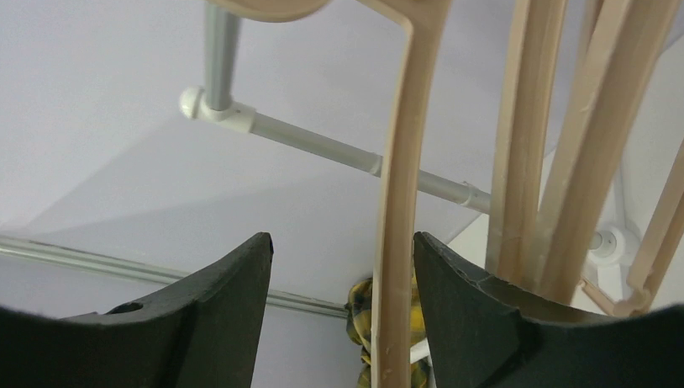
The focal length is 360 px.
[request] Using depth, how far is point <41, 269> from point <676, 154>?
[reply] Approximately 117.2 centimeters
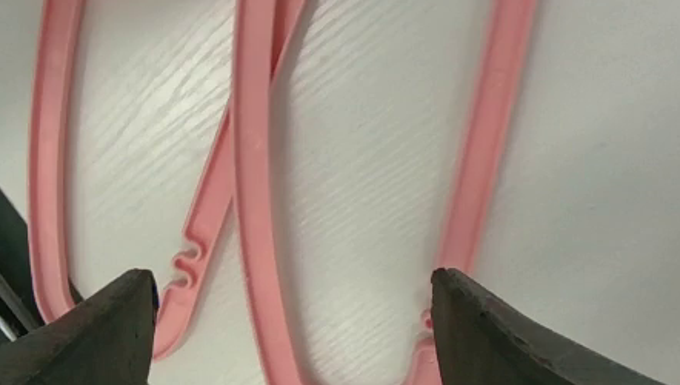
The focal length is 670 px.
[request] Using depth, how far is point <77, 344> from point <151, 194>?
[reply] Approximately 20.5 centimeters
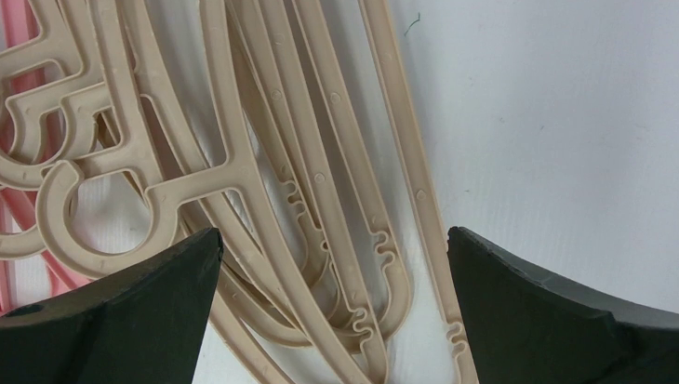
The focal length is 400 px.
[request] Using depth, how far is point <178, 164> from point <272, 120>?
[reply] Approximately 6.3 centimeters
